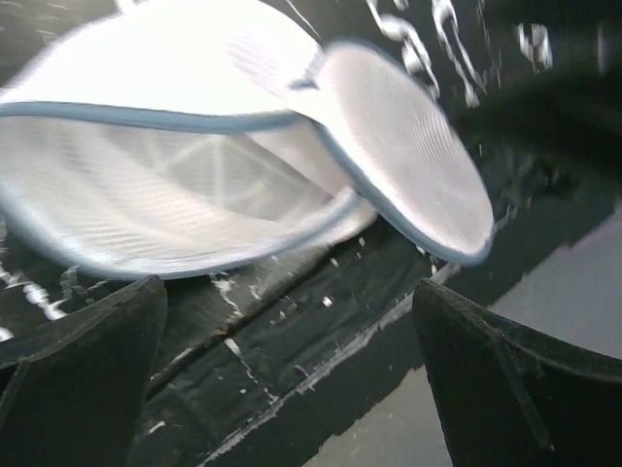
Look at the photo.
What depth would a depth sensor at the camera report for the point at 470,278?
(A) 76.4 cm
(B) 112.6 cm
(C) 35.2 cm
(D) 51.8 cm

C

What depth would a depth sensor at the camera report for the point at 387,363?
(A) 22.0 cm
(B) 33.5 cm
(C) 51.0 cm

B

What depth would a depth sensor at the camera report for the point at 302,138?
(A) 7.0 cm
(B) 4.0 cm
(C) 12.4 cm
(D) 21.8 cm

D

